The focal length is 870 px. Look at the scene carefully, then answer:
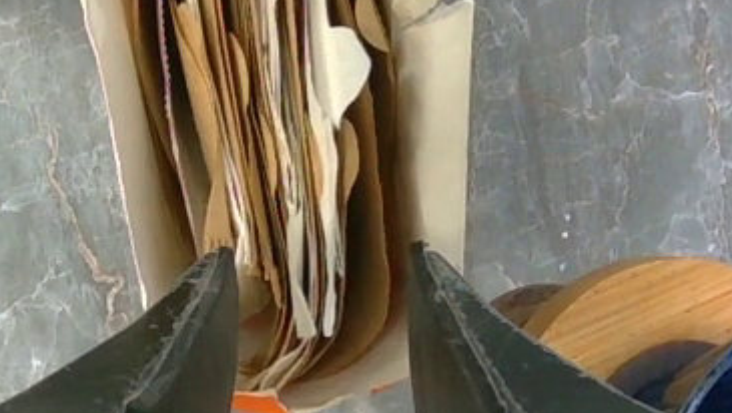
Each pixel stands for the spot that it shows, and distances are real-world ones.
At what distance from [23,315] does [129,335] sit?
0.23 m

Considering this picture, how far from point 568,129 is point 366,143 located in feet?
0.70

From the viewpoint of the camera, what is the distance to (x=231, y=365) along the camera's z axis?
0.421 feet

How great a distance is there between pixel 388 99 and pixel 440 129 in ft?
0.04

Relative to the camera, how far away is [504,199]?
360 millimetres

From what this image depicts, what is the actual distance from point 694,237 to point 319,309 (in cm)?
26.6

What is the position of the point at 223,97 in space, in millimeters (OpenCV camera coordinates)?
(-28, -21, 166)

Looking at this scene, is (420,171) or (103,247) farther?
(103,247)

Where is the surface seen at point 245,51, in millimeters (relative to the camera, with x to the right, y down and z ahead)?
(-24, -30, 167)

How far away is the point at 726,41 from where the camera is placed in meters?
0.39

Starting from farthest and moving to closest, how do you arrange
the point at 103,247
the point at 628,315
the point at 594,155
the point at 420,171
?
1. the point at 594,155
2. the point at 103,247
3. the point at 628,315
4. the point at 420,171

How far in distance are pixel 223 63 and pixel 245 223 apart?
3.1 cm

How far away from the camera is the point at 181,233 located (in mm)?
176

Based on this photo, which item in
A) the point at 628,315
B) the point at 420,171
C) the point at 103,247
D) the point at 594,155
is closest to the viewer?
the point at 420,171

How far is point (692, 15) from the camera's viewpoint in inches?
15.15

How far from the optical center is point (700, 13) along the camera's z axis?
386 millimetres

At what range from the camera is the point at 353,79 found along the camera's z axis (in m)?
0.16

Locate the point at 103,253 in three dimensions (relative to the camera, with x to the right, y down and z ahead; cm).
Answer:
(-9.6, 1.7, 31.4)

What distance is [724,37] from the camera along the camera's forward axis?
15.34 inches

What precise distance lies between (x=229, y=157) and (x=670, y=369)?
119 mm

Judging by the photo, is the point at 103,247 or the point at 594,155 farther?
the point at 594,155

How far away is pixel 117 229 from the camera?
0.32 metres
